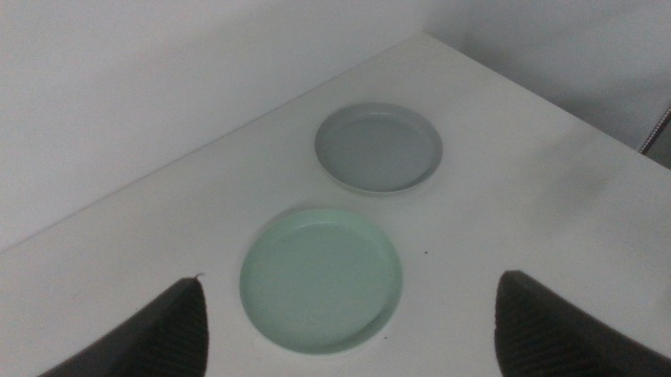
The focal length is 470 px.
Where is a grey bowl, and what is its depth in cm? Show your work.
Pixel: (377, 146)
Opposite edges: (315, 147), (441, 147)
Size in pixels = 441 - 315 = 126 px
Real size ≈ 19.0 cm
Depth = focal length · real size / size in pixels = 470 · 19.0 / 126 = 70.9 cm
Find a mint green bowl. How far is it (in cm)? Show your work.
Pixel: (319, 279)
Opposite edges: (239, 281), (402, 281)
Size in pixels = 402 - 239 = 163 px
Real size ≈ 19.0 cm
Depth = focal length · real size / size in pixels = 470 · 19.0 / 163 = 54.8 cm
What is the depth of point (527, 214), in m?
0.63
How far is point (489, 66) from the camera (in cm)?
100.2
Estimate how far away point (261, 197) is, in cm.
67.0
